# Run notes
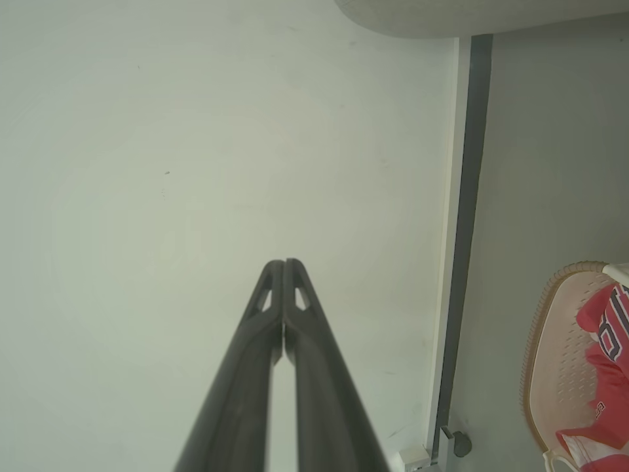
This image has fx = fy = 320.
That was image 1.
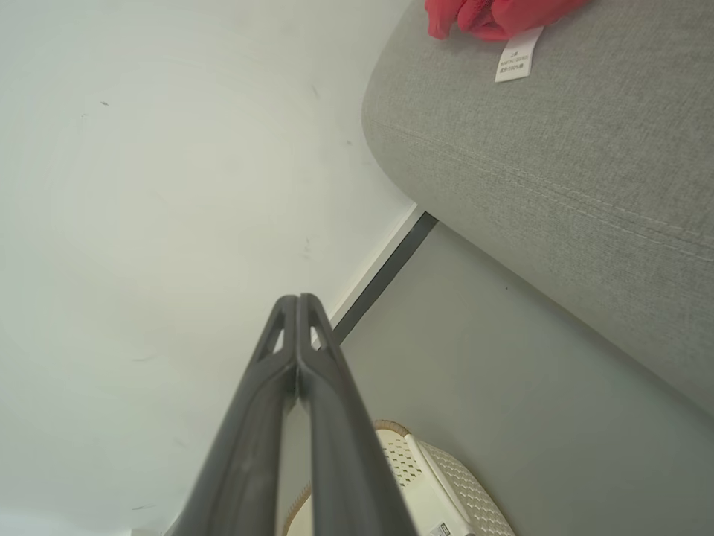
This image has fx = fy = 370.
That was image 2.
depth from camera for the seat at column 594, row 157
~0.208 m
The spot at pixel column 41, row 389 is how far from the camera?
~0.580 m
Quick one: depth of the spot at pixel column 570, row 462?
~0.426 m
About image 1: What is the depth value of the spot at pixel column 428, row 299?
~0.758 m
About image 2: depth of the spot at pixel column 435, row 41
~0.374 m
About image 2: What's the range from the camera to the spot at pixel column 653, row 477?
~0.372 m
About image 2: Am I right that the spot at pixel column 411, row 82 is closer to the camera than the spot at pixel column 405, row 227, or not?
yes
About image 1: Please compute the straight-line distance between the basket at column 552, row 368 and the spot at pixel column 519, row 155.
~0.342 m
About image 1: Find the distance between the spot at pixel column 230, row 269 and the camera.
~0.617 m
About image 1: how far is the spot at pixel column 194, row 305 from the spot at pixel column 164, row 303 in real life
~0.059 m
